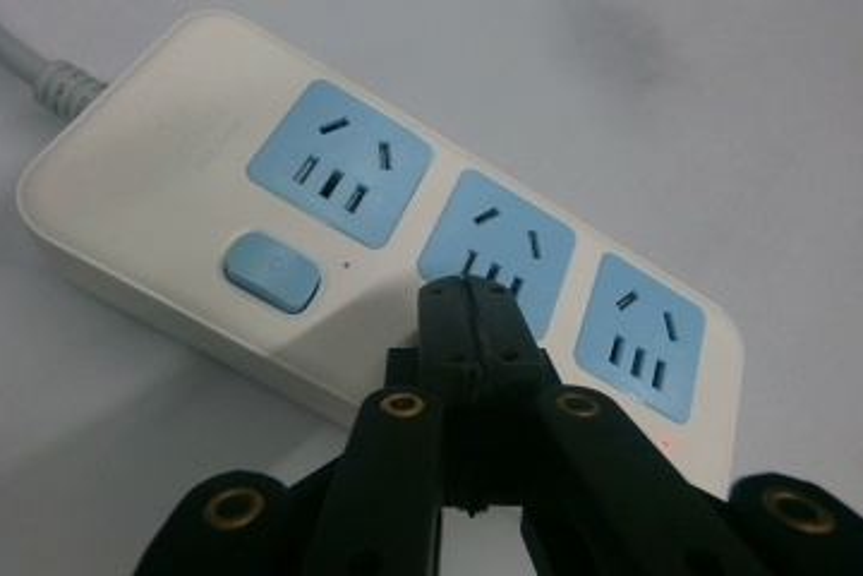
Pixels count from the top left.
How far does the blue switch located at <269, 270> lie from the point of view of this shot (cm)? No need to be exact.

10 centimeters

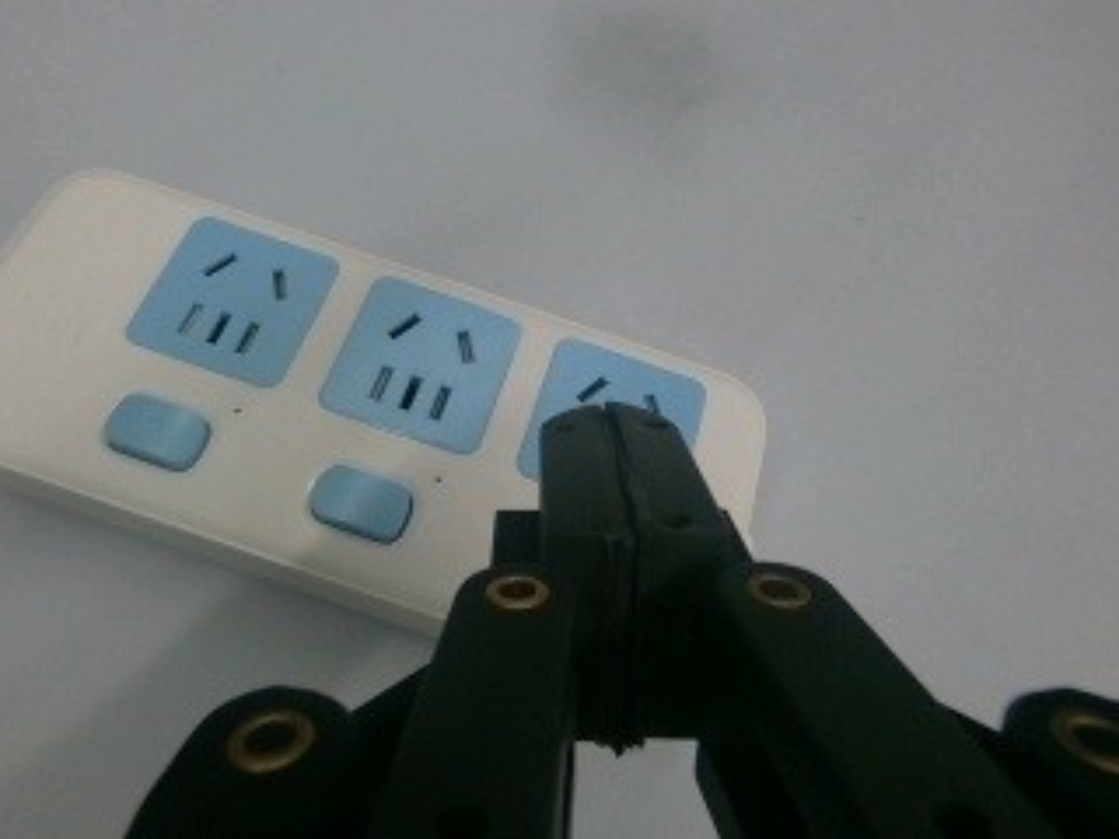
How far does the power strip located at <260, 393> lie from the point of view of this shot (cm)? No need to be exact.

15 centimeters

